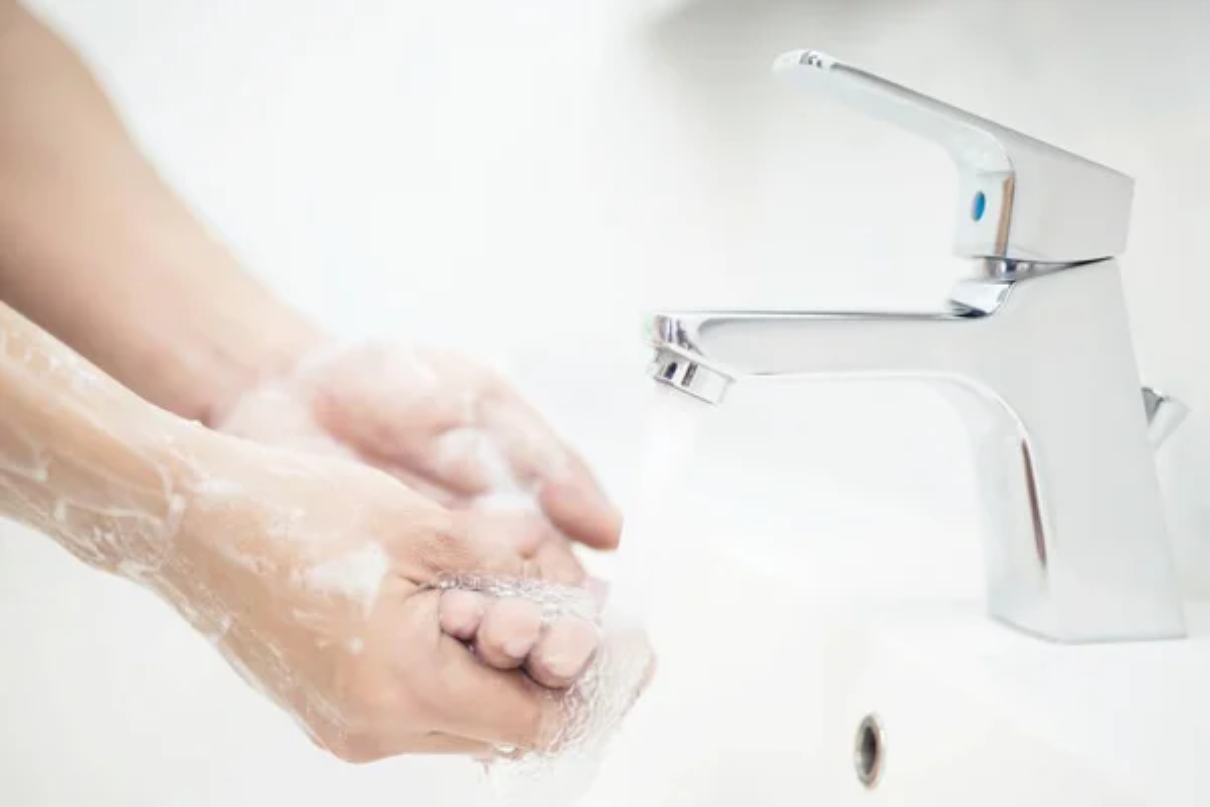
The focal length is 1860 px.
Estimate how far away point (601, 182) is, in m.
0.707
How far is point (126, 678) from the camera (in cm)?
67.7
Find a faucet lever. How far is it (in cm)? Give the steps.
Pixel: (993, 172)
Opposite edges: (783, 55), (1122, 249)
Apparent size = √((1122 - 783)² + (249 - 55)²) = 391 px
True size ≈ 10.0 cm
Distance = focal length · true size / apparent size = 1860 · 10.0 / 391 = 47.6 cm
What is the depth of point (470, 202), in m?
0.701
